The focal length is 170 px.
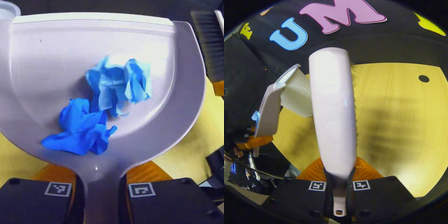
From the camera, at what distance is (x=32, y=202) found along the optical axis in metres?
0.061

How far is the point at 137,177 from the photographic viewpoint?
9.8cm

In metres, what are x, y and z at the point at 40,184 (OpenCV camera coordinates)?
(-0.038, 0.047, 0.076)

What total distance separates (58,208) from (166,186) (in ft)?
0.182

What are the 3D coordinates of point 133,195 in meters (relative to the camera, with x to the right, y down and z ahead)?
(0.011, 0.049, 0.073)

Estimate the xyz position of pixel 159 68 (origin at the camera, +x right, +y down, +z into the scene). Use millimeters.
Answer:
(45, -44, 143)

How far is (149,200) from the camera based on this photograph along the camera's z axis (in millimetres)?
68

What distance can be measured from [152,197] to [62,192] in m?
0.045

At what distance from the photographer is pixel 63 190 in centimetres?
7.5

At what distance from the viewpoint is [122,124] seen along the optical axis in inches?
5.75

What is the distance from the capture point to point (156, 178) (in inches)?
3.76

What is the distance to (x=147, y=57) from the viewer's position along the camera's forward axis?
13.8cm

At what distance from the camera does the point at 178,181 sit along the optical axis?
0.081 m

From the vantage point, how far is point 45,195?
6.8 cm

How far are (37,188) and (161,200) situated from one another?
0.063 metres
